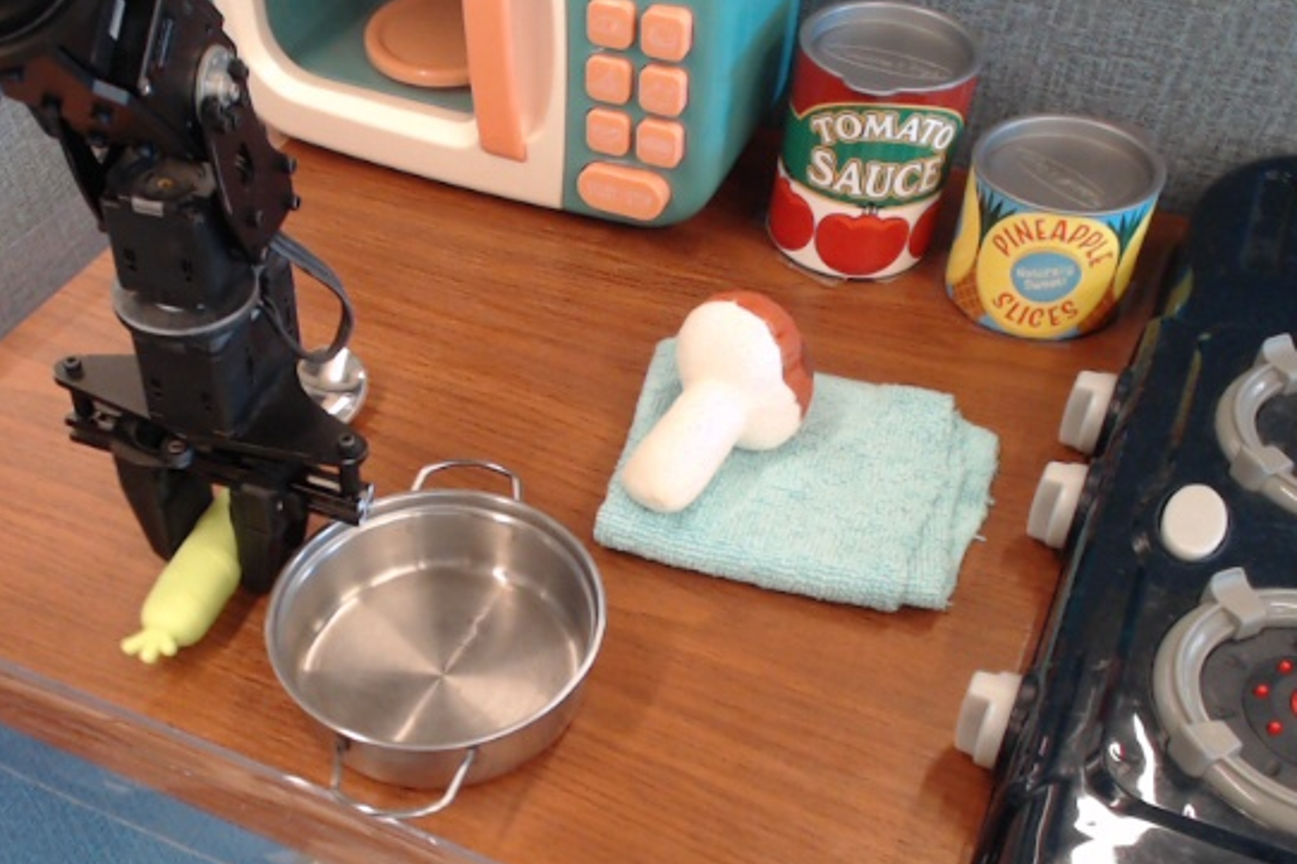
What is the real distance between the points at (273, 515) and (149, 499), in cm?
4.5
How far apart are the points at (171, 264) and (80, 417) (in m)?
0.09
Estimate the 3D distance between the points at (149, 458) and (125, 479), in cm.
1.3
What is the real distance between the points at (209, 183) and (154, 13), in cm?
6.3
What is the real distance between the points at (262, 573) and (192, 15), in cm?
18.4
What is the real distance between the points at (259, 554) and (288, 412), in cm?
4.8
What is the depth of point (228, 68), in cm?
35.1
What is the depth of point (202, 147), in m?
0.35
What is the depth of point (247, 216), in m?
0.38
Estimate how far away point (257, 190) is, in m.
0.38
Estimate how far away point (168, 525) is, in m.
0.47
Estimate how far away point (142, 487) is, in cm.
45.0
